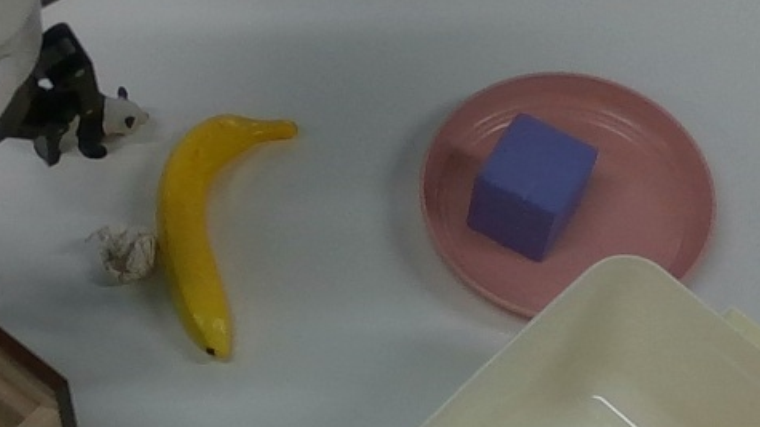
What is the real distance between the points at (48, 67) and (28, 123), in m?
0.03
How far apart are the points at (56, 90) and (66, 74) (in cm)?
4.5
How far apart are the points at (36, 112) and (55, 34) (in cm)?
4.6
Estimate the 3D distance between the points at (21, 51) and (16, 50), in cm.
0.7
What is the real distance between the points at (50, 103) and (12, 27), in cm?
18.3
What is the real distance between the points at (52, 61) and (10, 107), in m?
0.07
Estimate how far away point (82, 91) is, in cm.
75.0
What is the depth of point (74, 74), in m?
0.72
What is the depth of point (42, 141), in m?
0.80
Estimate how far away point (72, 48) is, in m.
0.72
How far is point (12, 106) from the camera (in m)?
0.67
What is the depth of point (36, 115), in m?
0.75
